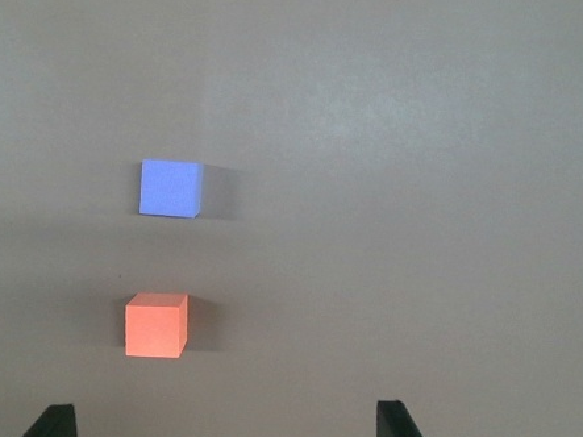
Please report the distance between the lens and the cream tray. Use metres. Not in frame
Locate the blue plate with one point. Not found
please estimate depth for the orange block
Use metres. 0.573 m
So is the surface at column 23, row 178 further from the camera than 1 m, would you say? No
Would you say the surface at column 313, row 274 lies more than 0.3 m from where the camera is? Yes
